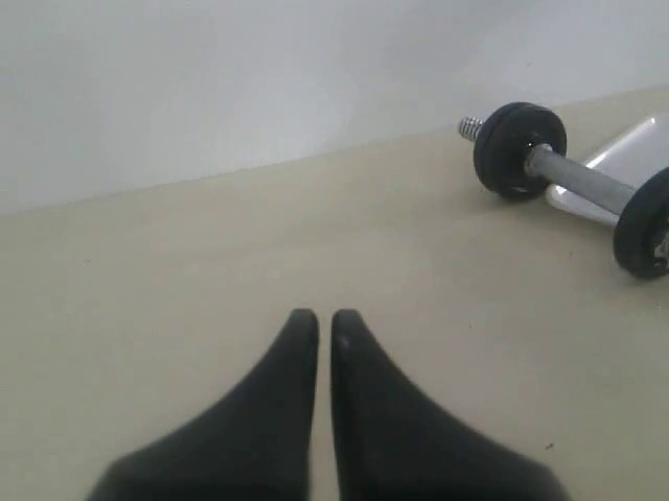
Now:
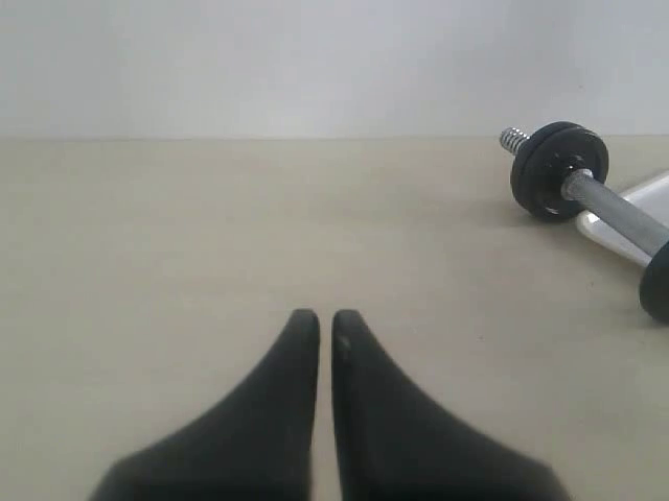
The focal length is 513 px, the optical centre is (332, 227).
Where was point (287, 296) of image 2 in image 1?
[275, 319]
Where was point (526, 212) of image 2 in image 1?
[494, 194]
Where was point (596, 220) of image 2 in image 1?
[564, 191]
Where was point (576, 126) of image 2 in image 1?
[528, 105]
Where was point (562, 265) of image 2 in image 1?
[538, 240]
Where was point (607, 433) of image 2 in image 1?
[605, 397]
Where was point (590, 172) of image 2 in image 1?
[549, 146]
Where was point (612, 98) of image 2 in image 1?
[560, 71]
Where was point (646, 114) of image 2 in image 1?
[596, 80]
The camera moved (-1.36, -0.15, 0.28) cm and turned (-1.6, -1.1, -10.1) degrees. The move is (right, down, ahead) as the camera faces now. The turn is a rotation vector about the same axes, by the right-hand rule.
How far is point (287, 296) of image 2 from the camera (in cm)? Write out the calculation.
Same point in image 1: (275, 319)
Lens distortion: small
Corrected for the turn = (275, 319) rotated by (1.6, 1.1, 10.1) degrees = (271, 294)
Disparity in x = 271 - 287 = -16 px
Pixels from centre = 271 - 332 = -61 px
Depth = (focal length × move right - pixels from centre × move ahead) / disparity = (513 × (-1.36) - (-61) × 0.28) / (-16) = (-697.68 - (-17.08)) / (-16) = -680.6 / (-16) = 42.5 cm
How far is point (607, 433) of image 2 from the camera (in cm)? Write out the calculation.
Same point in image 1: (605, 397)
Lens distortion: small
Corrected for the turn = (605, 397) rotated by (1.6, 1.1, 10.1) degrees = (582, 429)
Disparity in x = 582 - 607 = -25 px
Pixels from centre = 582 - 332 = 250 px
Depth = (focal length × move right - pixels from centre × move ahead) / disparity = (513 × (-1.36) - 250 × 0.28) / (-25) = (-697.68 - 70) / (-25) = -767.68 / (-25) = 30.7 cm
